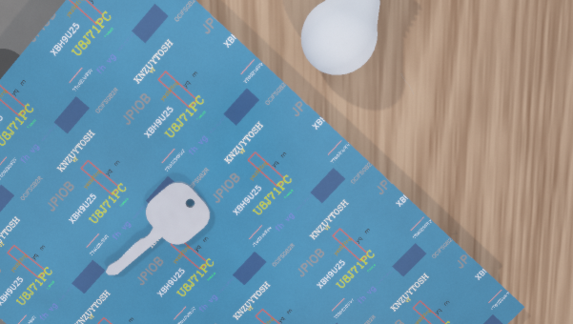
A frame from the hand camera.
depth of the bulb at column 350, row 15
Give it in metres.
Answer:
0.168 metres
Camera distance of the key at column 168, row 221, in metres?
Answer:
0.186 metres
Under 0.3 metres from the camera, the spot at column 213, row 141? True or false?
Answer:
true
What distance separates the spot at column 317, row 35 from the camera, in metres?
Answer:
0.170 metres
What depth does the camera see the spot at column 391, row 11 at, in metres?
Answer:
0.199 metres
